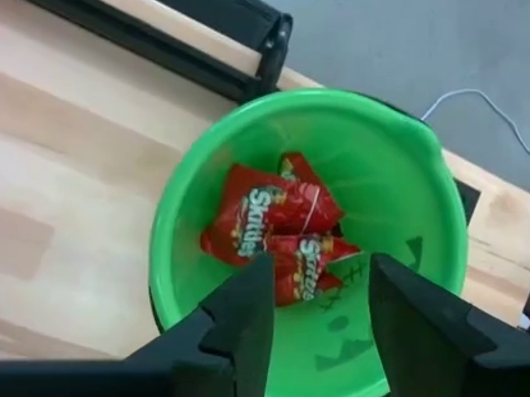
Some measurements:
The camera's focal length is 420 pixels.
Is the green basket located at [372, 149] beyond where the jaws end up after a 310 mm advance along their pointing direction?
Nope
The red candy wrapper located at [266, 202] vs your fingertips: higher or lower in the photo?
Higher
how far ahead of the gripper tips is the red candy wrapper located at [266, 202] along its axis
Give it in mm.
170
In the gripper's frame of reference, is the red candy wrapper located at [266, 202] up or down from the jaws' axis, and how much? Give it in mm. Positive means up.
-42
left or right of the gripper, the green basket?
right
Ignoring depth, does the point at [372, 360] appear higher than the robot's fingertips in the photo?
Nope
